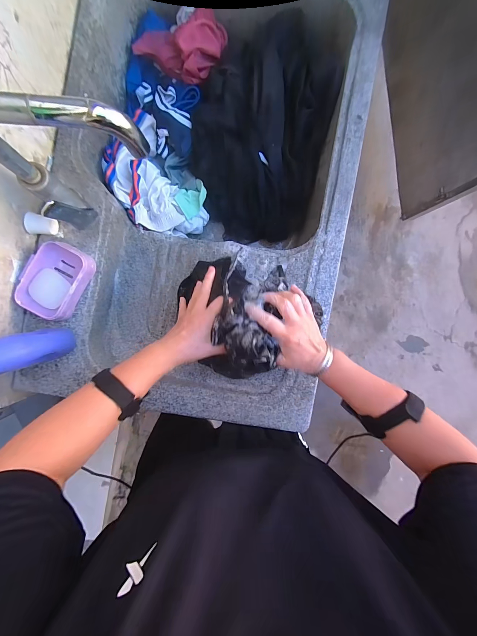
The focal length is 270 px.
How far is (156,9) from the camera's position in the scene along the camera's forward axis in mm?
563

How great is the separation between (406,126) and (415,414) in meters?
1.34

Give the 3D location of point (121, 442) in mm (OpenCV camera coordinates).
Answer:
(-538, 571, 1255)

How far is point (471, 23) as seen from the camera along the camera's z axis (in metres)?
0.80

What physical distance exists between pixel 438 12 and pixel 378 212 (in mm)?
678

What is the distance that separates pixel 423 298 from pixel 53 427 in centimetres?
154.9

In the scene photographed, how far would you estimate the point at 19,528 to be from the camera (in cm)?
22.6

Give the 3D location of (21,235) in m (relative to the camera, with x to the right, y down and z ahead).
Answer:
(-0.357, -0.137, 0.446)

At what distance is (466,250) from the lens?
1.34 meters

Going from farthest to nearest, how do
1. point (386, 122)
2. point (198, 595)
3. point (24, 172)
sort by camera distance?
point (386, 122) → point (24, 172) → point (198, 595)

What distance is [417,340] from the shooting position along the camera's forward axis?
133.0cm

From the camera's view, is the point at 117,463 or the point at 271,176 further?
the point at 117,463

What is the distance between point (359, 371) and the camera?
0.39 metres

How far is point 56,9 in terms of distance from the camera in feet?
1.39

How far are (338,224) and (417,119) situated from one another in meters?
1.01

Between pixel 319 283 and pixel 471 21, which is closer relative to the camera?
pixel 319 283

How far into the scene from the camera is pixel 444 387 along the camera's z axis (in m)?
1.35

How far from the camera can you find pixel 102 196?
0.48 meters

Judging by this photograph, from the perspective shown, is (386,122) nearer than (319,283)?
No

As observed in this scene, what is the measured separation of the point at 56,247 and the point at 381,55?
159.0 centimetres

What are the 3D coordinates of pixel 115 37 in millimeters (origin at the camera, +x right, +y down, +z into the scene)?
(-240, -551, 522)

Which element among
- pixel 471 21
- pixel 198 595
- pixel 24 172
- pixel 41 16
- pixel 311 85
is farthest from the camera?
pixel 471 21

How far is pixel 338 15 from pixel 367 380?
0.69 meters
